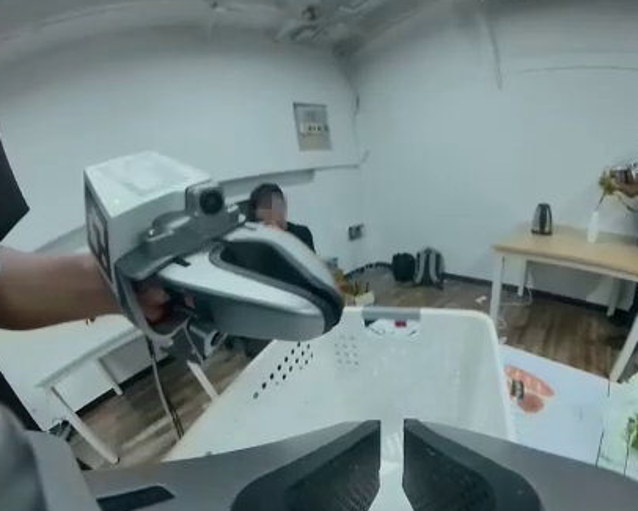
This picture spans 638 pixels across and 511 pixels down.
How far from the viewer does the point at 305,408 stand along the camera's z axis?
29.7 cm

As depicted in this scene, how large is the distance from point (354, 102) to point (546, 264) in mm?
2983

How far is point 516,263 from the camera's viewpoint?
1.801 metres

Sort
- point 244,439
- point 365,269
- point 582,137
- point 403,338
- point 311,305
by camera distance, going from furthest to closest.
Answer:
point 365,269, point 582,137, point 403,338, point 244,439, point 311,305

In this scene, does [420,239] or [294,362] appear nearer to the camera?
[294,362]

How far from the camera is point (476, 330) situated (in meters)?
0.229

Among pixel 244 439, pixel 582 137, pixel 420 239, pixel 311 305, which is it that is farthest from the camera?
pixel 420 239

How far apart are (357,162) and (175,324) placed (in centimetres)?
332.5

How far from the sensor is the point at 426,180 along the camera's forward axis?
244.7cm

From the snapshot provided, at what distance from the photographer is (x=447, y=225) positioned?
7.784 ft

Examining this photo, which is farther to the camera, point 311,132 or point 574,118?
point 311,132

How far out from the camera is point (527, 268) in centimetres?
171.1

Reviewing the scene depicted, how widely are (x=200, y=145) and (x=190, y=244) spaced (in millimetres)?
2489

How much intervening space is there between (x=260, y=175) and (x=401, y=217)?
5.479 feet

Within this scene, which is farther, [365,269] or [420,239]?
[365,269]

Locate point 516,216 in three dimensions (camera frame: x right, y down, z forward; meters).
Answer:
(1.755, -0.451, 1.734)

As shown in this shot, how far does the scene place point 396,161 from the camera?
106.63 inches

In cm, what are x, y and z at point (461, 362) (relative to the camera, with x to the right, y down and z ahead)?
(17.5, 13.2, 24.2)

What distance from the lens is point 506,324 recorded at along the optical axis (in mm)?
1450

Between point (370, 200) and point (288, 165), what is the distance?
1159 mm

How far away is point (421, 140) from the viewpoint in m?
2.376

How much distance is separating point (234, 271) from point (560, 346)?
201.1cm

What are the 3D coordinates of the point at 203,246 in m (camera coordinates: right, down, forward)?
(-0.079, -0.008, 0.165)
